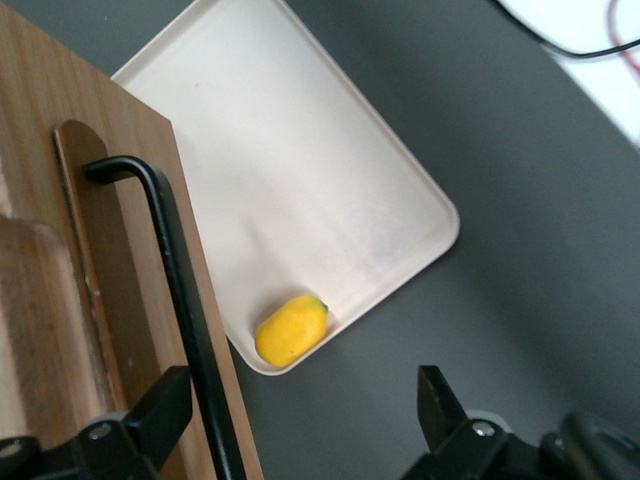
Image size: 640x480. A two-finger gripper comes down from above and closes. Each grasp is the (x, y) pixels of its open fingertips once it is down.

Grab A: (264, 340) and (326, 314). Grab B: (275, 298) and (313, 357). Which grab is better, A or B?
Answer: B

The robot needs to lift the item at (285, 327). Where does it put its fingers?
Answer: [[275, 298], [316, 356]]

